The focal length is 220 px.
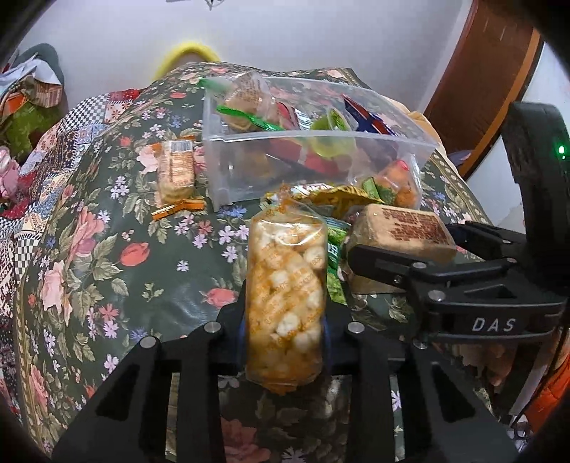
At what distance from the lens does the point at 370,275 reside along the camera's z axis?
11.5 centimetres

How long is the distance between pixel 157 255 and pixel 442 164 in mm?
432

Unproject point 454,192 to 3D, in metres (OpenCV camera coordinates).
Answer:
(0.258, -0.058, 0.260)

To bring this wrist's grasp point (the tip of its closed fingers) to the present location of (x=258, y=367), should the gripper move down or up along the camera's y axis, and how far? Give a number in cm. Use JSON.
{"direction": "down", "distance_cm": 2.0}

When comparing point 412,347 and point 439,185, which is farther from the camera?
point 439,185

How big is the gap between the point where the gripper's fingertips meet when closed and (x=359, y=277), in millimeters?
50

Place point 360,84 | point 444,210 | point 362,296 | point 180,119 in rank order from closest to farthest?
point 362,296
point 444,210
point 180,119
point 360,84

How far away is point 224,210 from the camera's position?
0.191 meters

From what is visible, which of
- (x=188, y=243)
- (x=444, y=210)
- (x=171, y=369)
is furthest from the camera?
(x=444, y=210)

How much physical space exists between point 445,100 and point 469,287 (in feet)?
7.516

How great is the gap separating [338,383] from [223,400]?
70 millimetres

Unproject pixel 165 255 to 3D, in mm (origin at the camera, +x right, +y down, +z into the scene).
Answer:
(-97, 20, 158)

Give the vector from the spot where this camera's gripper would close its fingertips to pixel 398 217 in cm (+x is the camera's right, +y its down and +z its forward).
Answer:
(7.4, -4.3, 0.0)

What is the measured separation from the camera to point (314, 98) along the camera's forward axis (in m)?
0.273

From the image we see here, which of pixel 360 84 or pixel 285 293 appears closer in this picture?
pixel 285 293

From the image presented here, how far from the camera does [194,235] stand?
0.572ft

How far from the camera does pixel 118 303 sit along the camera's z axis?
4.82 inches

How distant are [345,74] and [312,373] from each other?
69.8 centimetres

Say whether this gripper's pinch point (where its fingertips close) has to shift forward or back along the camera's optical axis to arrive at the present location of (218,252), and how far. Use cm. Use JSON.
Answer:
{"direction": "forward", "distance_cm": 3.3}

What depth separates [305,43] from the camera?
1026mm

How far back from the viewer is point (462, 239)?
132mm

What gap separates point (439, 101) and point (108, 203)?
2.410m

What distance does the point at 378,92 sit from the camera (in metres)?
1.496

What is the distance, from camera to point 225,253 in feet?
0.535

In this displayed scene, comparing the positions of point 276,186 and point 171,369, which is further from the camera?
point 276,186

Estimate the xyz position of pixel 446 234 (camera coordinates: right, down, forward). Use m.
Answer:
(0.115, 0.003, 0.127)
